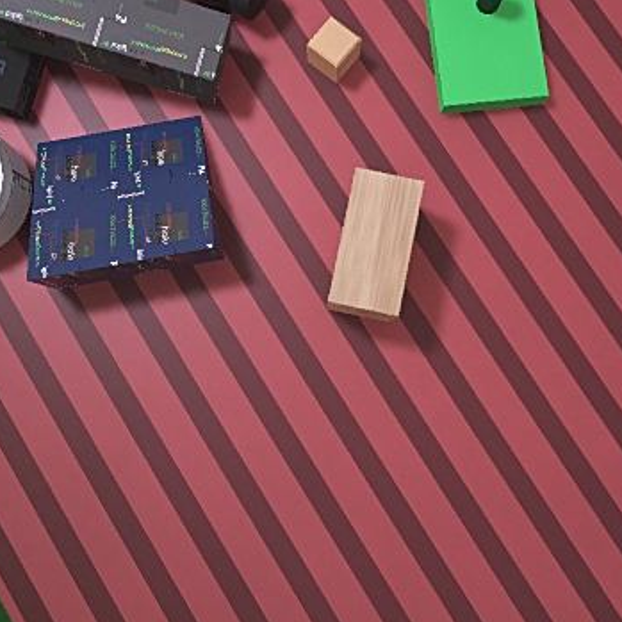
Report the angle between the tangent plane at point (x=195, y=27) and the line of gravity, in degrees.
81

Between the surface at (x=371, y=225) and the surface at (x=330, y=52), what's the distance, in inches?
4.8

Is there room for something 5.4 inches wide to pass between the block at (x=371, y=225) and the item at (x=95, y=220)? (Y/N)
N

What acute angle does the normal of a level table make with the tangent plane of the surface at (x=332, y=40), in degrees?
90

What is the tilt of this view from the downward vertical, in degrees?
5

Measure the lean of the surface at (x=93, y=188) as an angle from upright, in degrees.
67

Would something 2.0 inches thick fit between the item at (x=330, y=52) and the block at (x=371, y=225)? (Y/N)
Y

